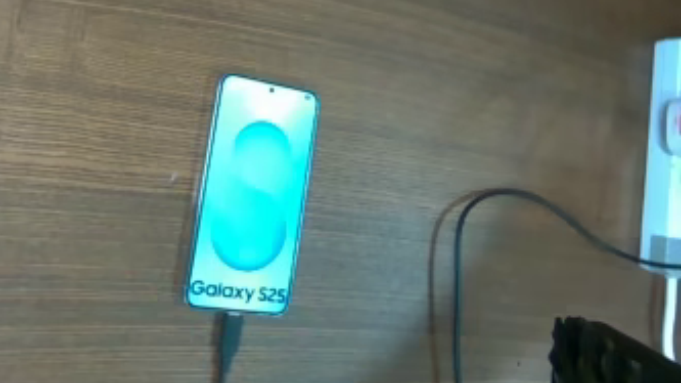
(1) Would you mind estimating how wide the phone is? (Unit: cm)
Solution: 6.8 centimeters
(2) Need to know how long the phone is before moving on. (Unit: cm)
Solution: 14.2 centimeters
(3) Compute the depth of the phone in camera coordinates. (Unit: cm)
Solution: 42.5 centimeters
